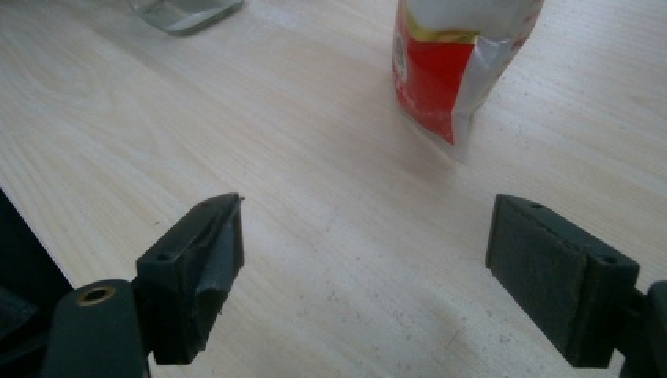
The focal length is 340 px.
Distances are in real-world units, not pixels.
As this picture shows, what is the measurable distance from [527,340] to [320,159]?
0.11m

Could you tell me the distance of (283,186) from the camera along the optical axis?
162 millimetres

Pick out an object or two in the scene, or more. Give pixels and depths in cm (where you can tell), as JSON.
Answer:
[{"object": "clear container", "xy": [184, 13]}, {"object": "pouch", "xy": [453, 66], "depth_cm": 12.6}]

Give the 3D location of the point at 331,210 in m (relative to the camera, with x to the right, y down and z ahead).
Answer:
(-0.001, 0.010, 0.153)

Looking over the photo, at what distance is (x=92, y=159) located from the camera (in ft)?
0.58

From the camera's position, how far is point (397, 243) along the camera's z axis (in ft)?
0.47

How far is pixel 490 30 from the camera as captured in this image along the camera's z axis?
113 mm

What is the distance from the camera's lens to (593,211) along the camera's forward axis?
146 mm

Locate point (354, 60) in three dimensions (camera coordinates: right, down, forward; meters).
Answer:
(0.014, -0.081, 0.217)

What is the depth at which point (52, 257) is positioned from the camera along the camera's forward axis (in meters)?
0.14

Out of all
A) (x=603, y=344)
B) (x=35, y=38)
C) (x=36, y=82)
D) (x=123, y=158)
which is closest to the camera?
(x=603, y=344)

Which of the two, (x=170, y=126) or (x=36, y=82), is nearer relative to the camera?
(x=170, y=126)

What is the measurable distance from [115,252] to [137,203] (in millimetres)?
25

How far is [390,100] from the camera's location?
7.63 inches

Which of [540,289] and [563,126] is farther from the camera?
[563,126]

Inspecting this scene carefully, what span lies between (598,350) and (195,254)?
8.1 cm

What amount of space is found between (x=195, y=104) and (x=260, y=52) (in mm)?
59

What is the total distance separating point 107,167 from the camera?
0.571ft
